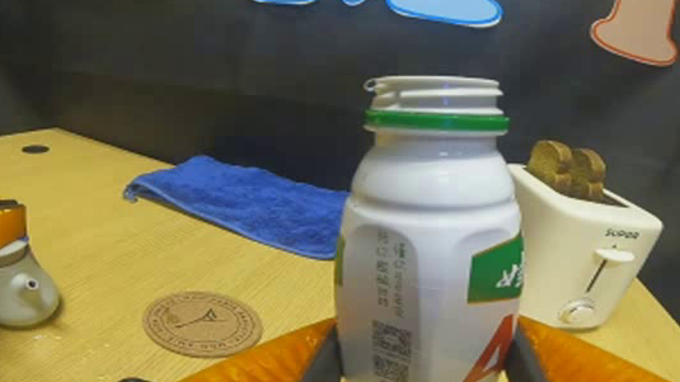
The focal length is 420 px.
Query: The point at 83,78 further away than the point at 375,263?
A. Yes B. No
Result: A
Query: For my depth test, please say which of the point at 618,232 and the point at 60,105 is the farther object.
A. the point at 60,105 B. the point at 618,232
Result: A
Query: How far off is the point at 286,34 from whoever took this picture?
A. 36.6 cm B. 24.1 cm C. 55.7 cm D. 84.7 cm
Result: C
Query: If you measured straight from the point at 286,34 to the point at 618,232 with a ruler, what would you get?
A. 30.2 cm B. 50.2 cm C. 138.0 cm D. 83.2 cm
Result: B
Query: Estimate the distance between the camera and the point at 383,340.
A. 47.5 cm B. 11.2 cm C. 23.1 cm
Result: B
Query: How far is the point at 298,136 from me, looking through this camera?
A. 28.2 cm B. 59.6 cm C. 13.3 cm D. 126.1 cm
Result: B
